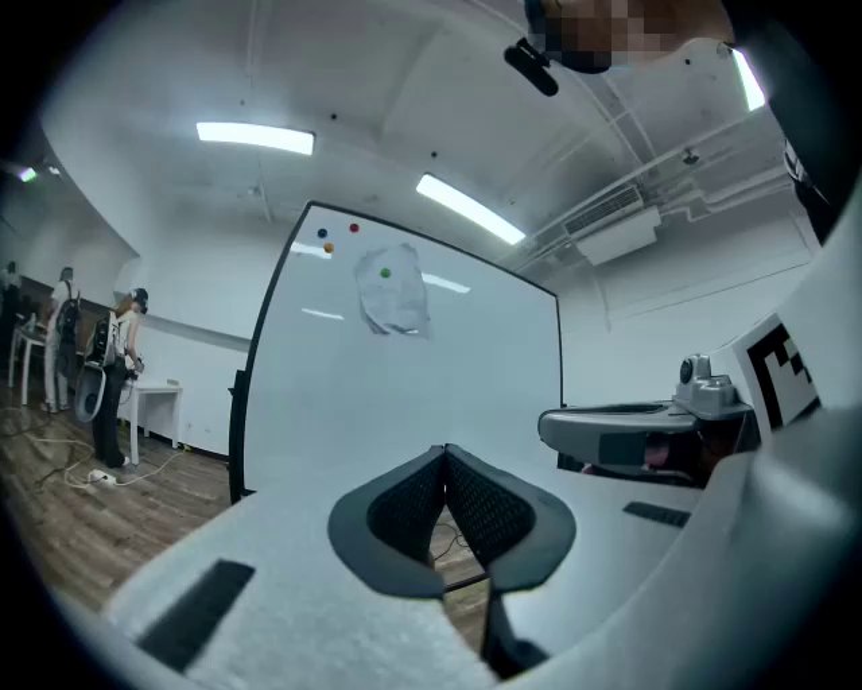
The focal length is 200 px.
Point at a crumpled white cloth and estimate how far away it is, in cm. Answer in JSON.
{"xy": [389, 299], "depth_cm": 63.6}
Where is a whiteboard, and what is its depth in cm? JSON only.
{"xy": [403, 406], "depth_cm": 60.1}
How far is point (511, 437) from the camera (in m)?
0.75
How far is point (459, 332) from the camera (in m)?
0.73
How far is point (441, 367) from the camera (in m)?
0.68
